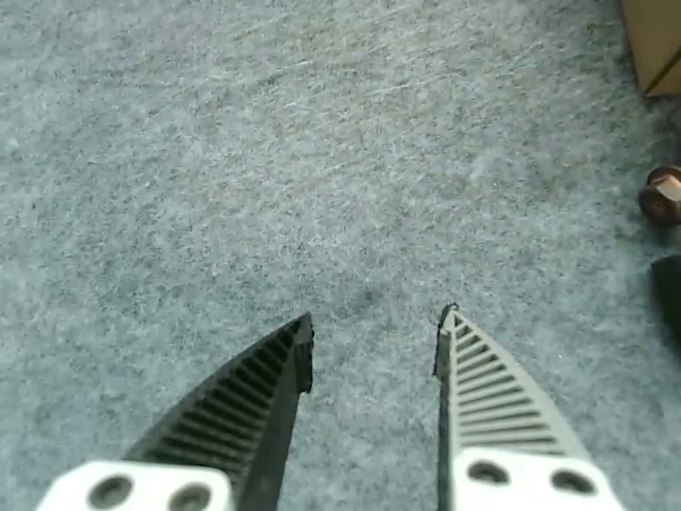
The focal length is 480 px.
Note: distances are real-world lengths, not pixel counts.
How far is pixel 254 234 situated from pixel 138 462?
106 millimetres

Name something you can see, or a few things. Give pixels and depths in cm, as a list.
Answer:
- box [654,44]: 15.2 cm

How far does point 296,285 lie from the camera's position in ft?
0.554

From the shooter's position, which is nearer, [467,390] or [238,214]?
[467,390]

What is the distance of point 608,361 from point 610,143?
0.073 m

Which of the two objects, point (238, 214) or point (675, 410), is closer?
point (675, 410)

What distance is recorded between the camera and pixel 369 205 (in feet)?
0.563

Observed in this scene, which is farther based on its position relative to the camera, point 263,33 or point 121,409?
point 263,33

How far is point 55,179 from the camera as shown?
0.196 metres

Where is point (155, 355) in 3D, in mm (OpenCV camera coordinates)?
(-65, 35, 171)

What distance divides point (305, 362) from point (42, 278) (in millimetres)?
126

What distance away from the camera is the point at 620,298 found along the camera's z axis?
15.2 centimetres

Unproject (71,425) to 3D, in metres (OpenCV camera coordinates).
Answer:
(-0.094, 0.059, 0.169)

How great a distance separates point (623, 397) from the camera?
0.475 ft

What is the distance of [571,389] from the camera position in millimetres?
148

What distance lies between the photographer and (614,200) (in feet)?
0.522

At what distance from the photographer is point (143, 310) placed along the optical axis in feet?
0.576

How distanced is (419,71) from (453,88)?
0.048ft
